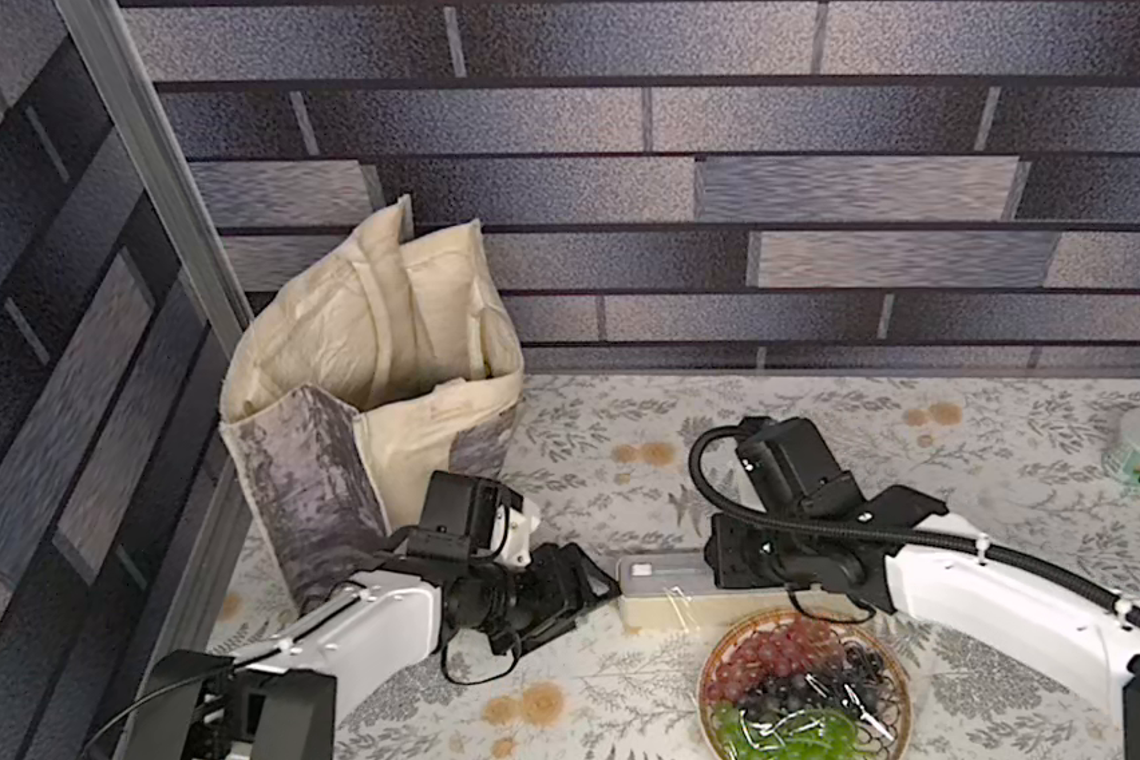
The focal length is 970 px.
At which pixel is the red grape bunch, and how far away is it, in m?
(763, 653), 0.931 m
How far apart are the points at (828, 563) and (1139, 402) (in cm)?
73.6
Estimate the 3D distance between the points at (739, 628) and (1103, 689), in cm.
47.2
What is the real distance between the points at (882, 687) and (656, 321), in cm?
53.6
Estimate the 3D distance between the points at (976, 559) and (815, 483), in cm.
14.4
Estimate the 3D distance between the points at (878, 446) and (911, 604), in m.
0.548
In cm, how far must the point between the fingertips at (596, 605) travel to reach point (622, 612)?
6.2
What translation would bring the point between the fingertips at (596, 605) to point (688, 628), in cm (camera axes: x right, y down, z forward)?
9.0, 2.4, 1.4
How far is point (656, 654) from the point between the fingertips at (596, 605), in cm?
9.6
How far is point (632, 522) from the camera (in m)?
1.094
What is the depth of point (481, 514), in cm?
78.9
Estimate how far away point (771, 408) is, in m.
1.210
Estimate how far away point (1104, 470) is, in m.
1.137
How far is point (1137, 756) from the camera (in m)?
0.508
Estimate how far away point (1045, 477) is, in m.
1.137
